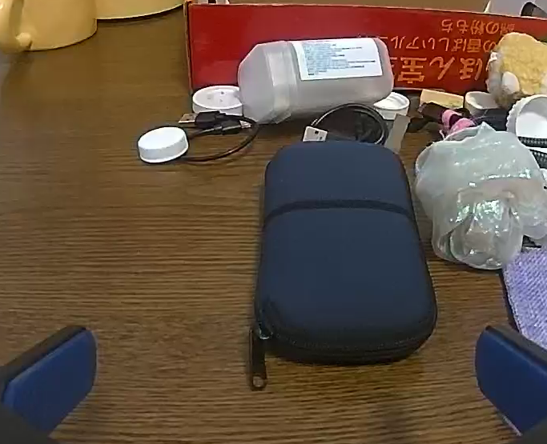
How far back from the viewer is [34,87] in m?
0.452

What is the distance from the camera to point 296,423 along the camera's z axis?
0.679ft

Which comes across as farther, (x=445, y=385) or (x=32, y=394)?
(x=445, y=385)

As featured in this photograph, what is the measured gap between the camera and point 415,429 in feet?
0.670

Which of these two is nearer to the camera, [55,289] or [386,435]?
[386,435]

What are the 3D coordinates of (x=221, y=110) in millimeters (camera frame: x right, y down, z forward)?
(-35, -74, 392)

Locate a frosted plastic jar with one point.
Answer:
(314, 76)

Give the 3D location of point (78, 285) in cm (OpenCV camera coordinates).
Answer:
(-8.9, 3.0, 26.4)

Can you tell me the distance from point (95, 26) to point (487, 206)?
1.512 feet

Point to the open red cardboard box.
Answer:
(394, 38)

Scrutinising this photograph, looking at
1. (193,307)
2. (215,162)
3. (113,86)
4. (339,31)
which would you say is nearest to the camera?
(193,307)

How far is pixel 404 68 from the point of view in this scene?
16.55 inches

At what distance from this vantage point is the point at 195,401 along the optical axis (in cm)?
21.4

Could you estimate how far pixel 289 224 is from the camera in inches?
10.32

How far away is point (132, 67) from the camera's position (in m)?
0.479

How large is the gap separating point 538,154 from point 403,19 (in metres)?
0.142

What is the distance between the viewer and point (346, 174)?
289 mm

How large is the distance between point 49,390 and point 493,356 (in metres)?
0.099

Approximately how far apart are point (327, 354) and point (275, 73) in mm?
179

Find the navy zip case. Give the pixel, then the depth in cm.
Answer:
[342, 252], 24.7 cm
